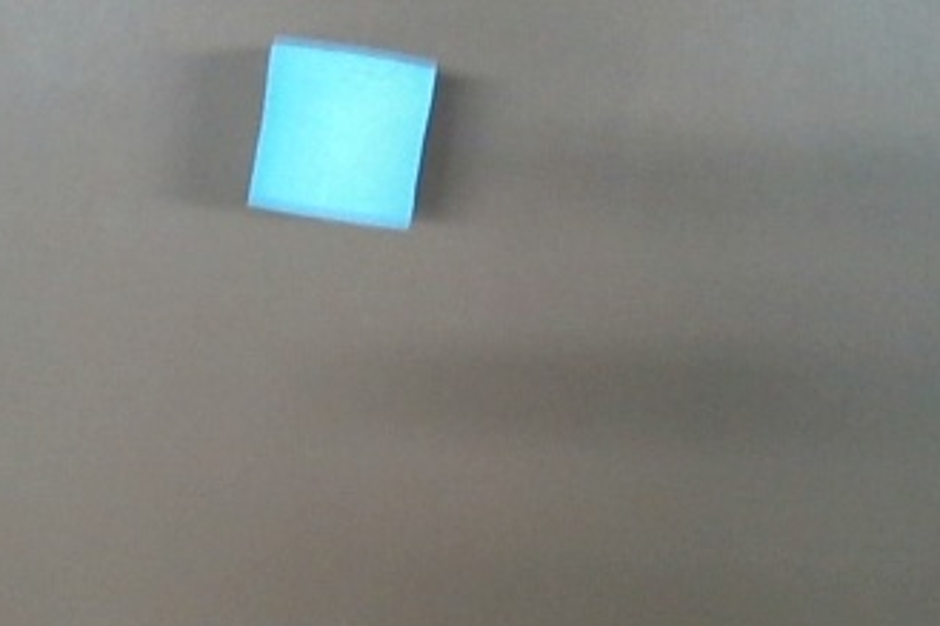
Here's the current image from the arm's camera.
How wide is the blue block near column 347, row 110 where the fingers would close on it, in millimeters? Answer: I'd estimate 58 mm.
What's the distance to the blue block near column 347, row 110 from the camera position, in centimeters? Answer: 39 cm.
